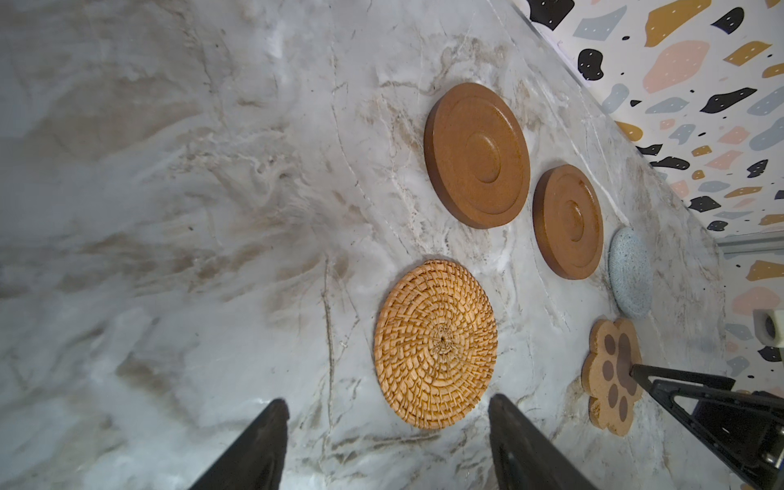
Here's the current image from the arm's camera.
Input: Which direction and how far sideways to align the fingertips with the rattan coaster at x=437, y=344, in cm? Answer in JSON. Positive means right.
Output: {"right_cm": 3.5}
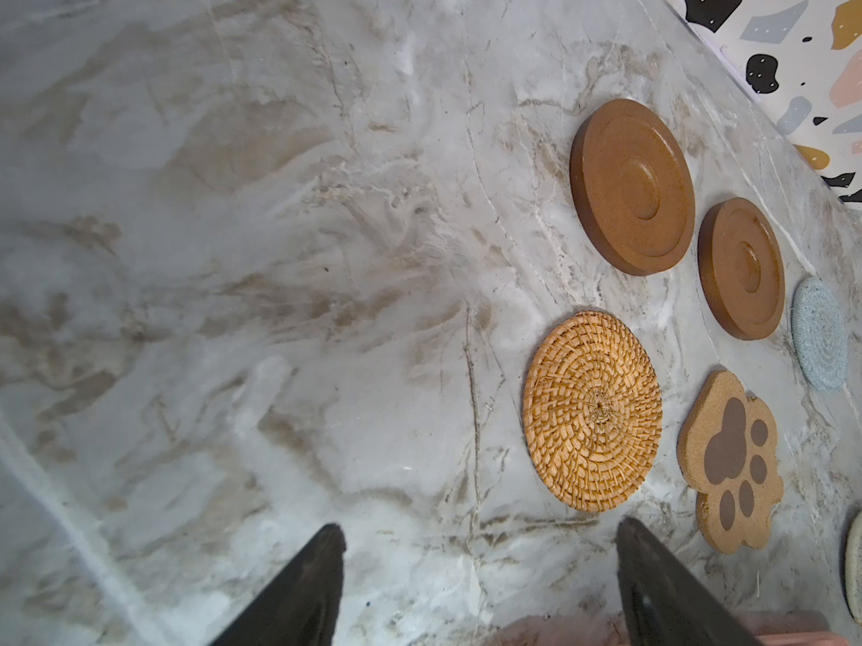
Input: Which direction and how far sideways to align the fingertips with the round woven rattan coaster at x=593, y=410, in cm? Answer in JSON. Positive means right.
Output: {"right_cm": 6.6}
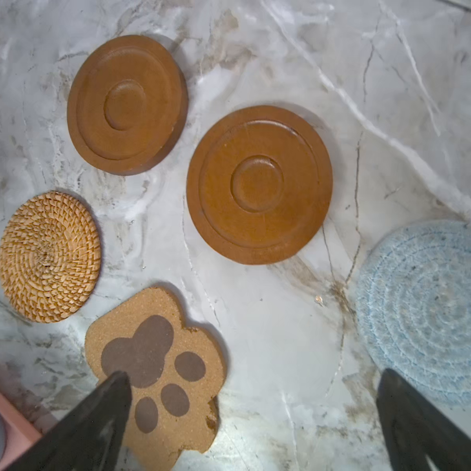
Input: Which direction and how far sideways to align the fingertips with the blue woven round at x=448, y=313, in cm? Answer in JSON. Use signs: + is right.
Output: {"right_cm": 12.1}
